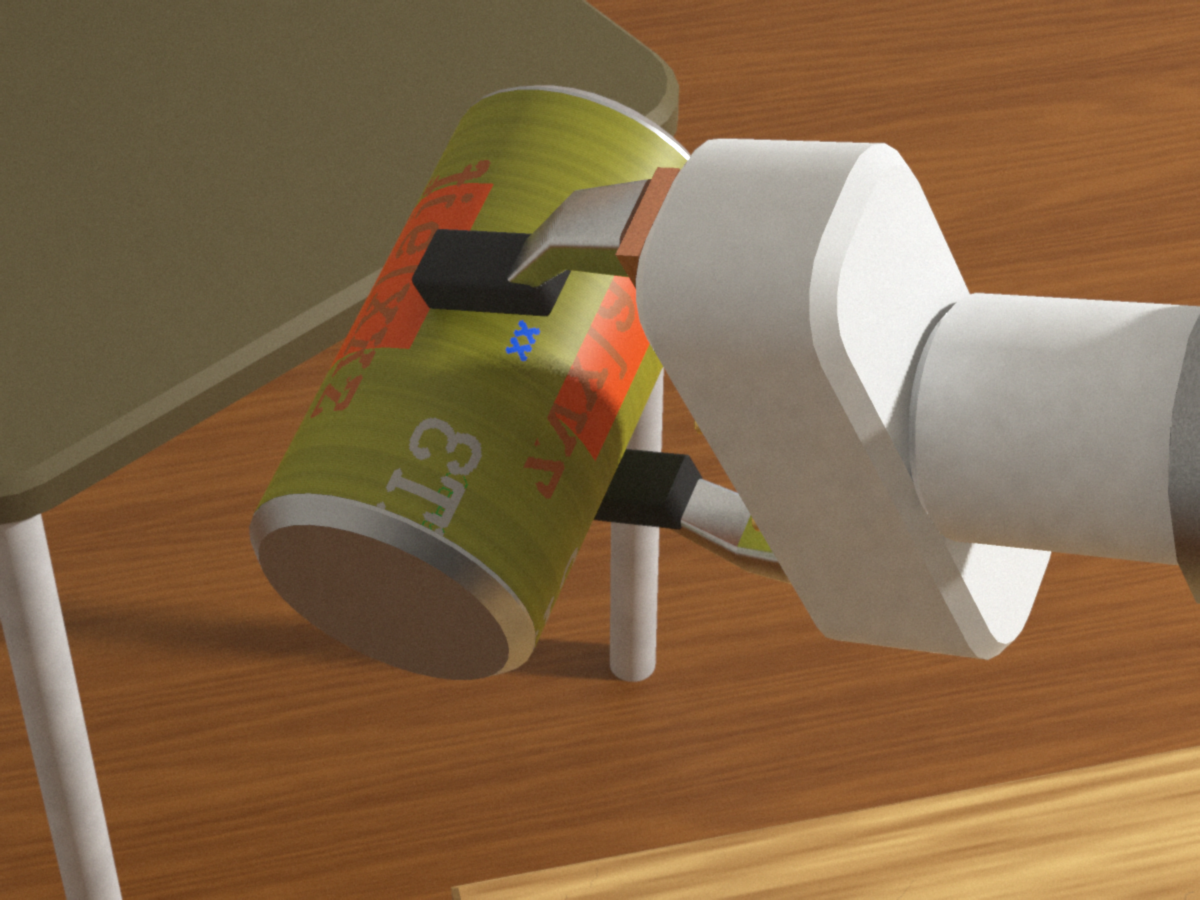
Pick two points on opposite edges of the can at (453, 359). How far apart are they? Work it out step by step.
Actual size ≈ 6.5 cm
Endpoints: (359, 312), (626, 446)
Size in pixels = √((626 - 359)² + (446 - 312)²) = 299 px
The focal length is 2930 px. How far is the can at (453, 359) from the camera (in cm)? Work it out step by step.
Depth = focal length · actual size / size in pixels = 2930 · 6.5 / 299 = 63.7 cm
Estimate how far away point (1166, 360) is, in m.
0.546
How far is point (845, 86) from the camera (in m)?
2.166
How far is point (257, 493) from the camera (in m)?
1.894
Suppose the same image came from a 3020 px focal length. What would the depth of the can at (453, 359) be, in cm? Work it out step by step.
Depth = focal length · actual size / size in pixels = 3020 · 6.5 / 299 = 65.7 cm
